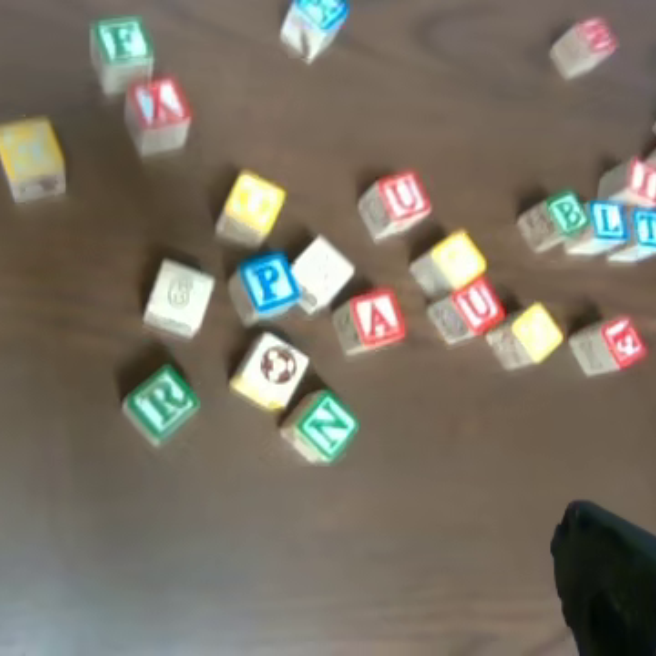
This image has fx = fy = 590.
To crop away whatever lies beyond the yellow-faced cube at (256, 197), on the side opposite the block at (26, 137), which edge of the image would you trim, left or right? right
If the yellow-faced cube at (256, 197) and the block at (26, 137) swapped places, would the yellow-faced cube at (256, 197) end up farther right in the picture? no
